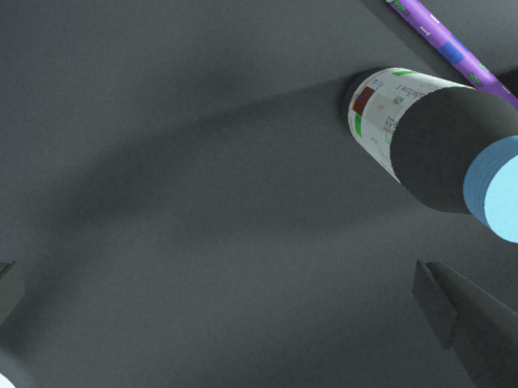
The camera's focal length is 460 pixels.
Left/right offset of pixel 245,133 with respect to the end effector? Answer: 0.5 cm to the right
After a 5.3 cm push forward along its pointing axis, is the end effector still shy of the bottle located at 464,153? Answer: no
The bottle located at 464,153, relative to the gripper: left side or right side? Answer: right
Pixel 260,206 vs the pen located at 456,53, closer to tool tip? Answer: pixel 260,206
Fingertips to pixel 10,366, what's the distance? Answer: 26.8 cm
